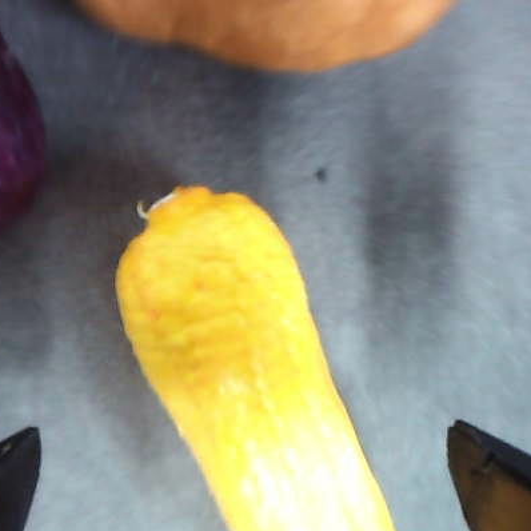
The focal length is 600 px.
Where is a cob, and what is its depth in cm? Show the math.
Position in the image: (250, 415)
Endpoints: (193, 450), (339, 396)
Apparent span = √((339 − 193)² + (450 − 396)²) = 156 px
Real span ≈ 3.8 cm
Depth = focal length × real span ÷ apparent span = 600 × 3.8 ÷ 156 = 14.6 cm
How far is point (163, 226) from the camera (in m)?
0.140
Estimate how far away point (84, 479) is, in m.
0.167
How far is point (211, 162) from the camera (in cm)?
17.2
